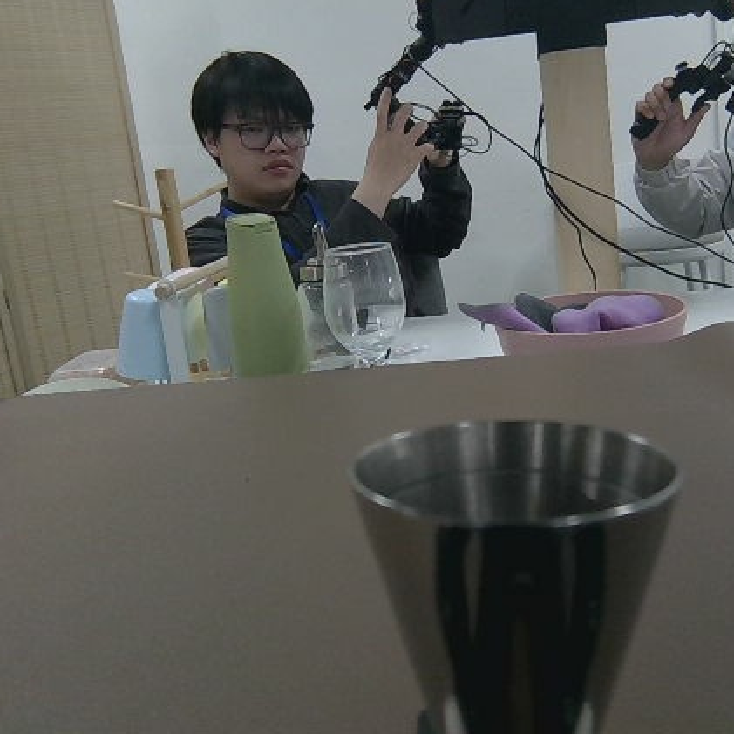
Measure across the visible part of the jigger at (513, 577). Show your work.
True span ≈ 5.3 cm
Edge pixels: (384, 577), (649, 577)
Span in pixels = 649 − 384 = 265 px
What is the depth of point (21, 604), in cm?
35.7
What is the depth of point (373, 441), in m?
0.513
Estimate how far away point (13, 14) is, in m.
1.826
